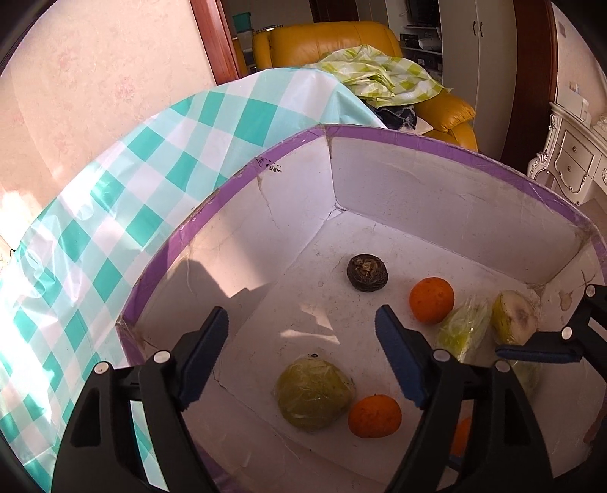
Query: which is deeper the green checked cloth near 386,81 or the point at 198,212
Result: green checked cloth near 386,81
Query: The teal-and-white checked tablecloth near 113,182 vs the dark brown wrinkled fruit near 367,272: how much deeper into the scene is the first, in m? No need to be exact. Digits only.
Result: 0.10
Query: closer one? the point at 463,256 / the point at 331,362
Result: point at 331,362
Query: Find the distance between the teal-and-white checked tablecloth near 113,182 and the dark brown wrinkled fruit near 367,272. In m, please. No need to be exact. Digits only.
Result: 0.43
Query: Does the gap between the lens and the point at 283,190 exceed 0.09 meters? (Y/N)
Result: Y
